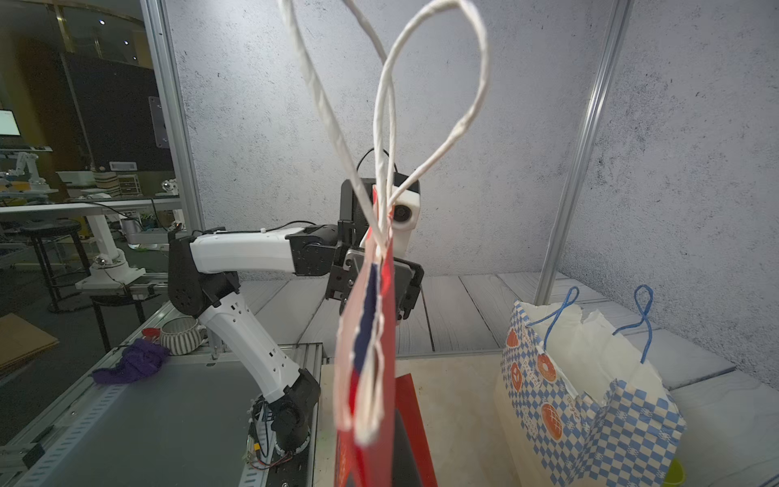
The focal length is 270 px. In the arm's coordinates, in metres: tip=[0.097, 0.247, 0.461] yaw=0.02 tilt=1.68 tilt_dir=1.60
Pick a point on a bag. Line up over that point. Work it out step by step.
Bag: at (580, 440)
Going straight down, the gripper lands: below the picture
Error right in the picture ≈ 0.287 m
Error up in the picture ≈ 0.202 m
Picture right, in the arm's axes = (cos(yaw), sin(yaw)) = (cos(0.02), sin(0.02)) = (1.000, 0.020)
Picture up, in the arm's axes = (-sin(yaw), cos(yaw)) = (-0.020, 1.000)
Move = error right * picture right + error up * picture up = 0.287 * (1.000, 0.020) + 0.202 * (-0.020, 1.000) = (0.283, 0.208) m
Target = tip + move = (0.097, 0.247) + (0.283, 0.208) = (0.380, 0.455) m
Distance to move = sqrt(0.283^2 + 0.208^2) = 0.351 m
Lined up before moving (within 0.02 m)? 0.351 >= 0.02, so no
